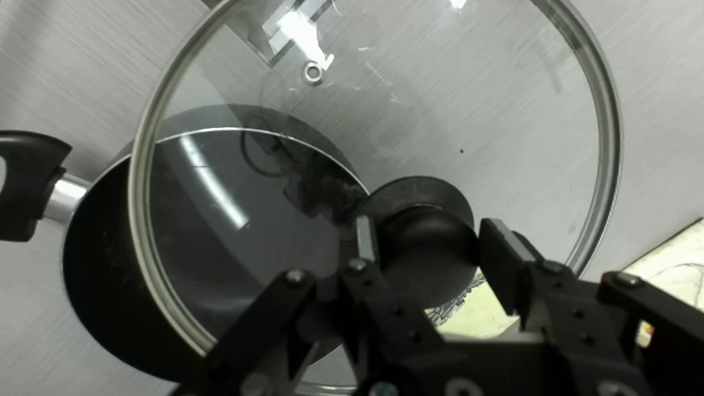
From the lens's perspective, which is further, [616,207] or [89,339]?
[616,207]

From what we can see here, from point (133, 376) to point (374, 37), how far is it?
0.471 metres

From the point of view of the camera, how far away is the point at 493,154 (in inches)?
17.86

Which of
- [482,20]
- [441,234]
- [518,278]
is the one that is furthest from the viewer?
[482,20]

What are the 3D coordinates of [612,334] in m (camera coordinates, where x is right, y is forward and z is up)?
(0.058, 0.091, -0.030)

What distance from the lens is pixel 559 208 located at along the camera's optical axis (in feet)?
1.659

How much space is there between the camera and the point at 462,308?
0.516 m

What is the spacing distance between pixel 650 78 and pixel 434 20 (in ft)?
0.863

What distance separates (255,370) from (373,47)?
34.8 centimetres

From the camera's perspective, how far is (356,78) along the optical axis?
0.388 metres

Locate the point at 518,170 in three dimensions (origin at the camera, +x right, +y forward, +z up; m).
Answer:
(0.193, 0.470, 0.034)

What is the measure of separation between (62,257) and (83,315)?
0.057 meters

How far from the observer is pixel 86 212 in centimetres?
29.5

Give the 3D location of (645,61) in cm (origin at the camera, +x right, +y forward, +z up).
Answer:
(31.6, 43.5, 14.9)

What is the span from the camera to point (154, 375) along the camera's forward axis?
360mm

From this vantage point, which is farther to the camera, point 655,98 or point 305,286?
point 655,98

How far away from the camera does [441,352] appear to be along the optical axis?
83mm

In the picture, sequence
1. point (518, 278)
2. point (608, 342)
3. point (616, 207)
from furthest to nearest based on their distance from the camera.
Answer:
point (616, 207)
point (518, 278)
point (608, 342)

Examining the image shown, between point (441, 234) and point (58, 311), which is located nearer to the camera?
point (441, 234)

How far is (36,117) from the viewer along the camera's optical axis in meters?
0.353

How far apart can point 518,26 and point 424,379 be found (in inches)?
16.01

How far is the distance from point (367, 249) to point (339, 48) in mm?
282

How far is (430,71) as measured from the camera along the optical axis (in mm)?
399
